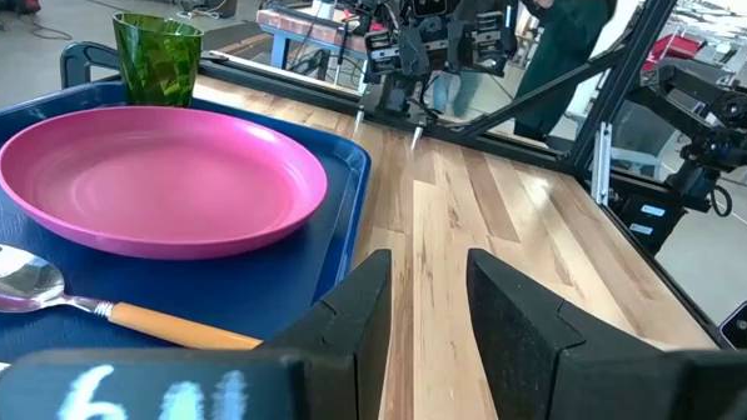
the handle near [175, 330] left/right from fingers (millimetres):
left 144
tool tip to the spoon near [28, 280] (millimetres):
257
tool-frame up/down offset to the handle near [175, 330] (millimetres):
down 102
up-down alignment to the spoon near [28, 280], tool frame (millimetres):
down 68
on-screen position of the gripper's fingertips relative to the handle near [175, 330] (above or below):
above
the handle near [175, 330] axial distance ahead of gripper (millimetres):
103
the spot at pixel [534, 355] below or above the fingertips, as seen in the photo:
below
